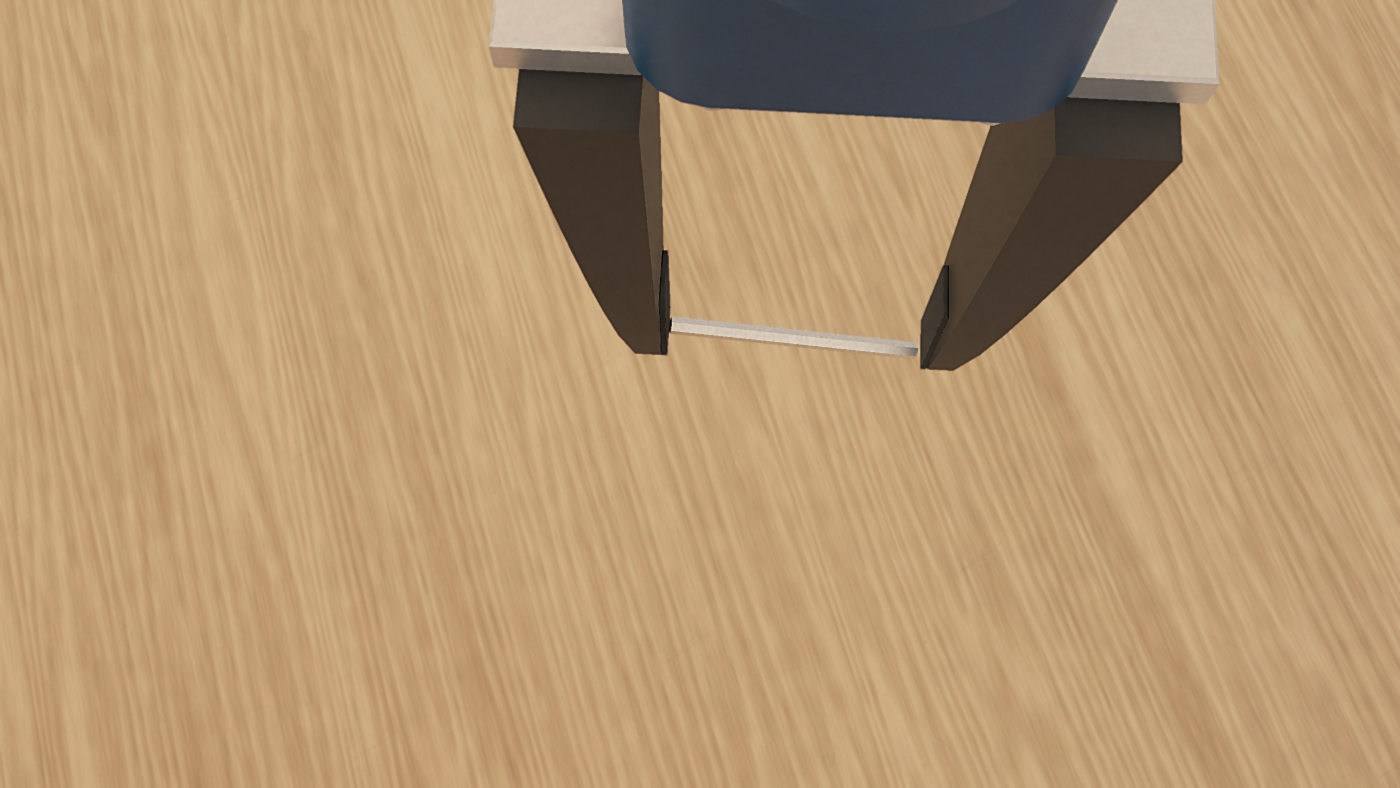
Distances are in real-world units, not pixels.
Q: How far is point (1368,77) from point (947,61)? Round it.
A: about 5 ft
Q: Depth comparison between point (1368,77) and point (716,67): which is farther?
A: point (1368,77)
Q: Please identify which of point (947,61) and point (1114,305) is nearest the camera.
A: point (947,61)
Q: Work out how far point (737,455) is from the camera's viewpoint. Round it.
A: about 5 ft
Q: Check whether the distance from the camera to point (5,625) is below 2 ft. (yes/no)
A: no
